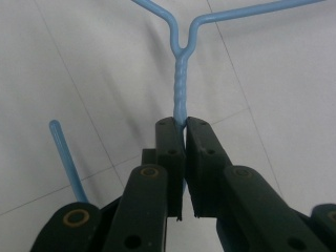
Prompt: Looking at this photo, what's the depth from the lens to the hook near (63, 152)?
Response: 13.7 cm

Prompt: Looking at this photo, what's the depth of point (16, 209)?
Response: 14.0 cm

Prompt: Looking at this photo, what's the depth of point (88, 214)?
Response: 5.4 cm

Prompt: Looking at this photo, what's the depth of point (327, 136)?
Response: 15.0 cm

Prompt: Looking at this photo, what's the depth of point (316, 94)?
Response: 14.6 cm

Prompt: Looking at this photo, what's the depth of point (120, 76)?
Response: 13.5 cm

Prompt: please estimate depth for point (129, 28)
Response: 13.2 cm

